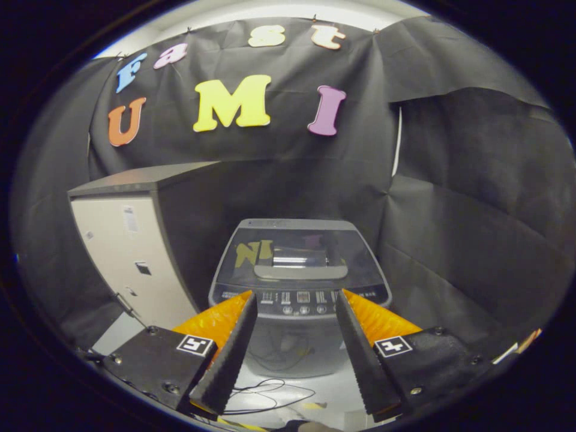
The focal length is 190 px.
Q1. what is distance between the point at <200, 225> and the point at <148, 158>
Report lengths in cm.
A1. 66.7

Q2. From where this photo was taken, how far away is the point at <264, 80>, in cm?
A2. 65.3

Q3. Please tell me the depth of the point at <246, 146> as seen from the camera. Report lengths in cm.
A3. 79.9

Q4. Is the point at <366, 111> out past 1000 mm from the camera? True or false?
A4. False.

